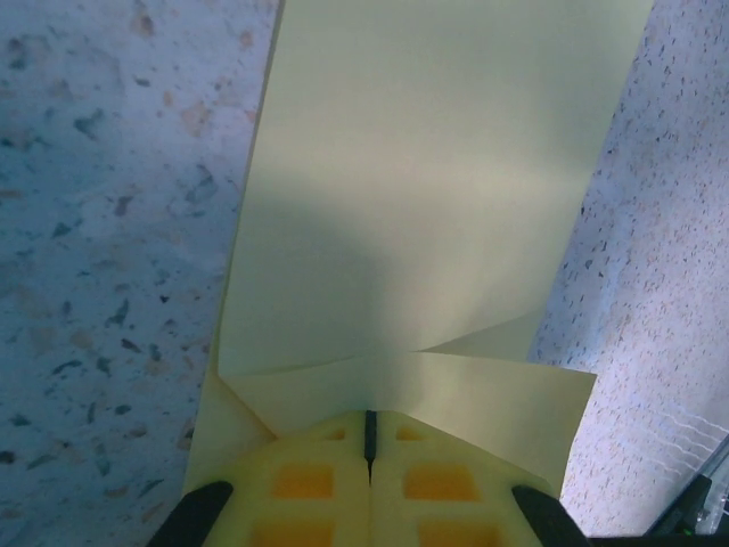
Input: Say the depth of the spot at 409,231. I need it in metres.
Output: 0.086
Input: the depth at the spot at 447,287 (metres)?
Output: 0.098
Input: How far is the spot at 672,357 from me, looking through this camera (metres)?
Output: 0.235
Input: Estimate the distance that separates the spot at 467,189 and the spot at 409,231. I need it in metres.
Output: 0.018
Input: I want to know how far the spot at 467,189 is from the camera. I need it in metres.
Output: 0.093
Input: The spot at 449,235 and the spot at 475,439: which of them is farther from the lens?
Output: spot at 475,439
